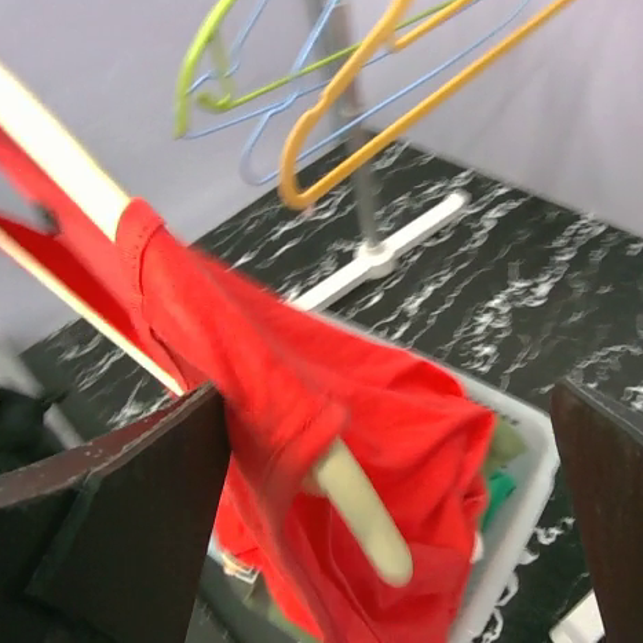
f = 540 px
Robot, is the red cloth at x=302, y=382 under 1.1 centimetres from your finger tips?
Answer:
no
